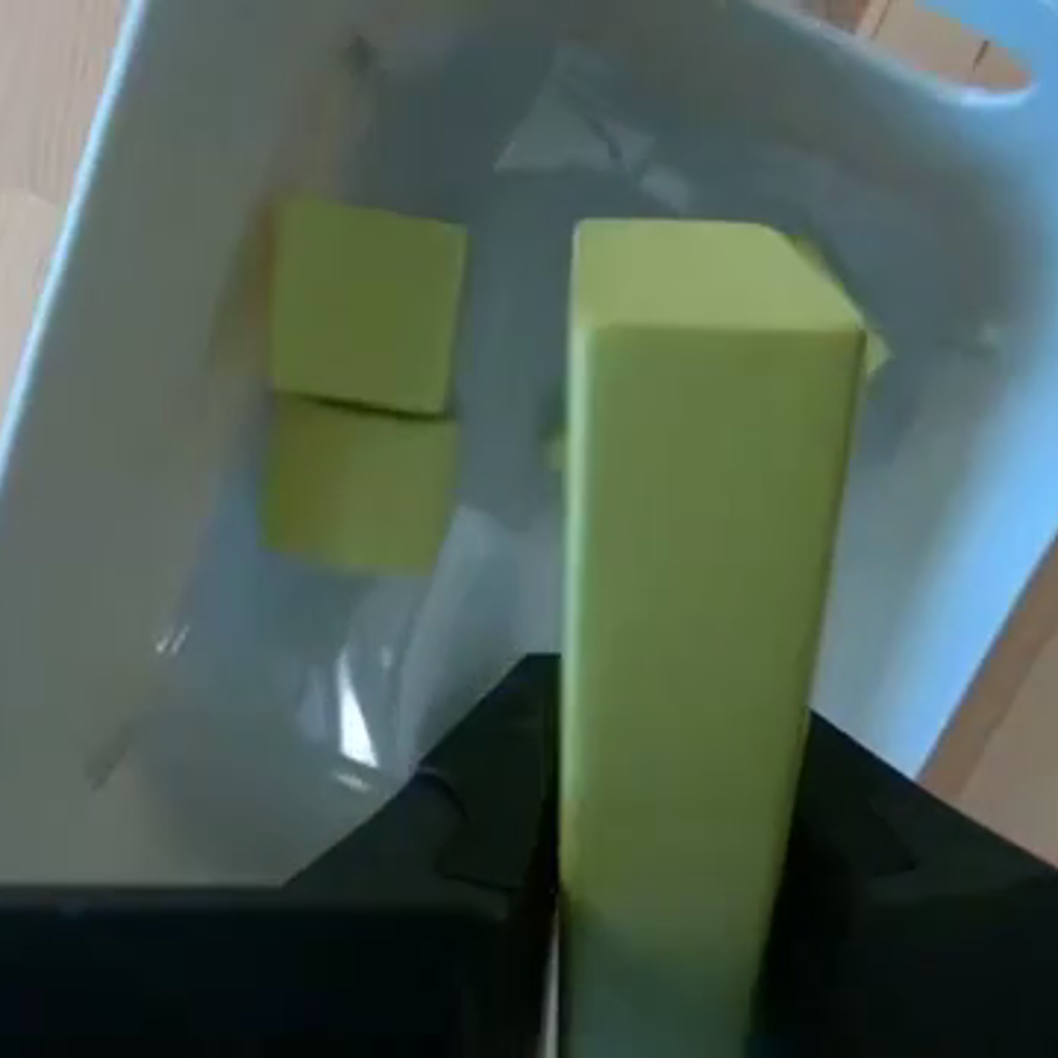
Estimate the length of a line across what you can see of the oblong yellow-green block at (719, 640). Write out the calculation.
Actual size ≈ 1.6 cm
Opposite edges: (565, 637), (815, 643)
Size in the image = √((815 − 565)² + (643 − 637)²) = 250 px
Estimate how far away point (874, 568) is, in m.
0.20
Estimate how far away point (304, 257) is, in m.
0.15
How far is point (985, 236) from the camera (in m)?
0.18
